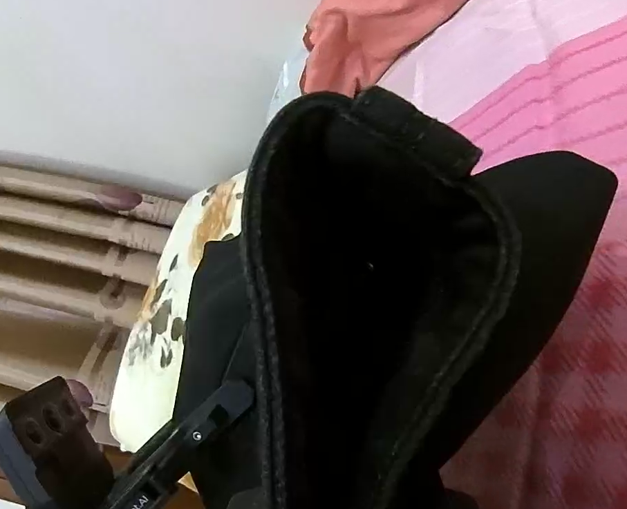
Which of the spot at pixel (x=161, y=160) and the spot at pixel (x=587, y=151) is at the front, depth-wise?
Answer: the spot at pixel (x=587, y=151)
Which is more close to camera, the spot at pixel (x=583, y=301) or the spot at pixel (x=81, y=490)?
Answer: the spot at pixel (x=583, y=301)
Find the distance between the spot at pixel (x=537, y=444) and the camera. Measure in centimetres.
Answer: about 14.5 cm
